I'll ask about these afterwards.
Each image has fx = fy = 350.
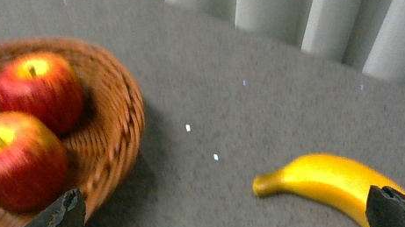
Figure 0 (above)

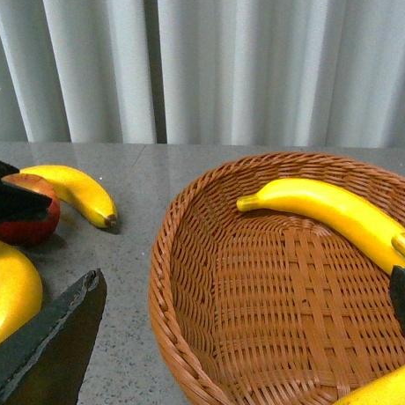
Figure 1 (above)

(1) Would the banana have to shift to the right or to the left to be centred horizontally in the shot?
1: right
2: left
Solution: 1
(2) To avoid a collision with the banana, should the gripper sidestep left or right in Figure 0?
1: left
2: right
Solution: 1
